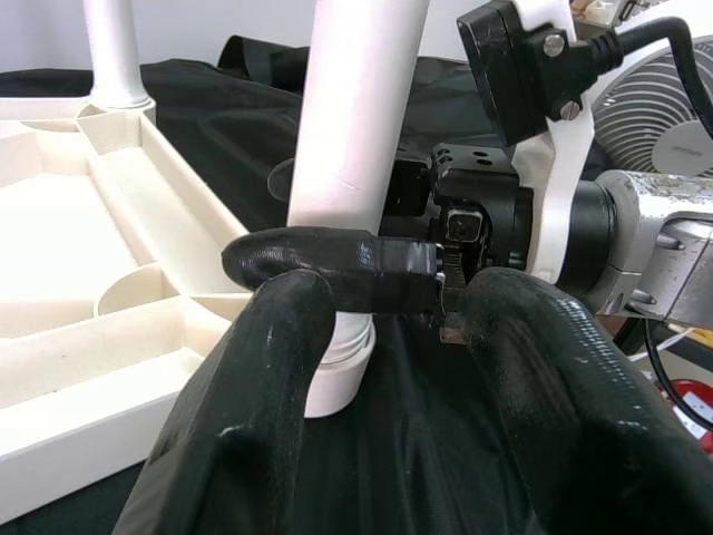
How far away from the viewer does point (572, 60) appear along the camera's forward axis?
123 mm

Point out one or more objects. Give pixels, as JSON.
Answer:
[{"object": "fan", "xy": [670, 101]}]

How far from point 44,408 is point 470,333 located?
0.141 m

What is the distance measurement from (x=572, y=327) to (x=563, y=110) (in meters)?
0.084

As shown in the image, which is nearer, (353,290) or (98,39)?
(353,290)

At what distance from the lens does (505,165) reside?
0.163 meters

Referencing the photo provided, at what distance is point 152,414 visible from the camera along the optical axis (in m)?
0.158

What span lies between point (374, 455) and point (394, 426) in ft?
0.051

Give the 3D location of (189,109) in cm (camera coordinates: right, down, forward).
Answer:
(-16.3, -15.0, 43.1)

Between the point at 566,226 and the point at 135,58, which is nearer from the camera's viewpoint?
the point at 566,226

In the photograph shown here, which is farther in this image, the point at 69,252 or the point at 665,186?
the point at 69,252

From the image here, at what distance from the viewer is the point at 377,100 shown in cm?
14.0

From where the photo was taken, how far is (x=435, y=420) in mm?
193

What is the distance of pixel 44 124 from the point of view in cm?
31.7

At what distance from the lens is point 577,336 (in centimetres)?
6.6

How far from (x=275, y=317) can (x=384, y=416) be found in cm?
13.4

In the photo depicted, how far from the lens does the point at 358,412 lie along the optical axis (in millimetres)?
195

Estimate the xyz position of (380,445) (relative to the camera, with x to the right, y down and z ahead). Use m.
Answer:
(0.008, 0.072, 0.183)
